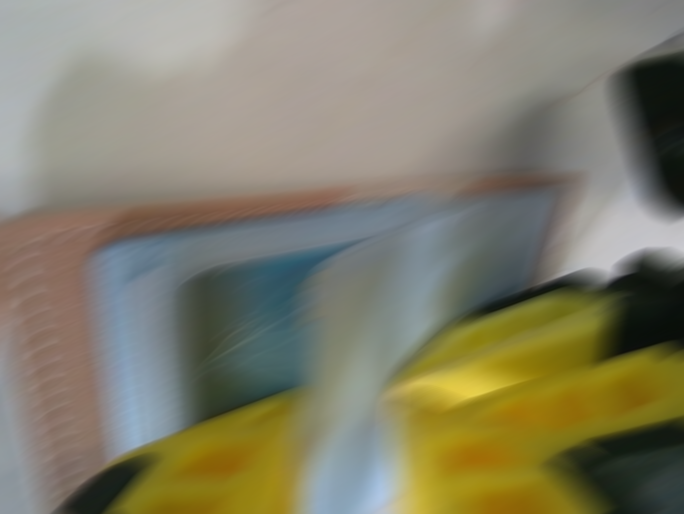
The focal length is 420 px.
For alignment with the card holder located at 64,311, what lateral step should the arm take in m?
Left: 0.045 metres.

